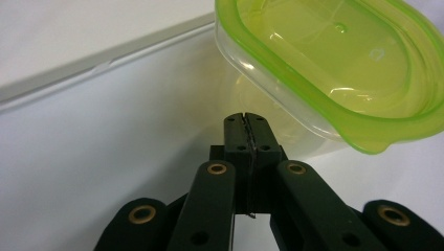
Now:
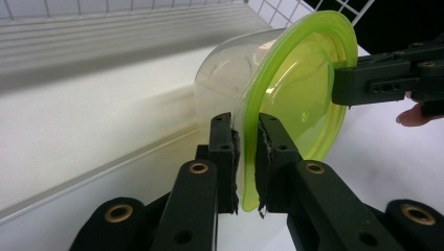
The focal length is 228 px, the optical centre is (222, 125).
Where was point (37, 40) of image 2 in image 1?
out of view
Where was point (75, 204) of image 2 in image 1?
[172, 57]
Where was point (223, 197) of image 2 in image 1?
on the gripper
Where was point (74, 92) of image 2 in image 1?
out of view
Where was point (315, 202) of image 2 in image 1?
on the gripper
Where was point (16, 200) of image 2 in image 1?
[127, 39]
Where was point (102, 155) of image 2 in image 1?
[189, 11]
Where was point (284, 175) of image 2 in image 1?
on the gripper
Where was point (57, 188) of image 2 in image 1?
[156, 36]
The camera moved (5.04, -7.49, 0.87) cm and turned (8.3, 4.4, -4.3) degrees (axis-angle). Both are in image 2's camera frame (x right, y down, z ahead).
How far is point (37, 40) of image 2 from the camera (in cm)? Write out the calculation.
In image 1: out of view, so can't triangulate
Estimated depth ≈ 18.4 cm
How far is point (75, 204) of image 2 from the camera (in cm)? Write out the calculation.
In image 1: (172, 57)
Lens distortion: small
Without the rotation = (172, 57) rotated by (-8.3, -4.4, 4.3) degrees = (159, 87)
Disparity in y = 87 - 204 = -117 px
Pixels from centre = 87 - 125 = -38 px
Depth = (focal length · move down - pixels from centre · move ahead) / disparity = (228 · (-7.49) - (-38) · 0.87) / (-117) = (-1707.72 - (-33.06)) / (-117) = -1674.66 / (-117) = 14.3 cm
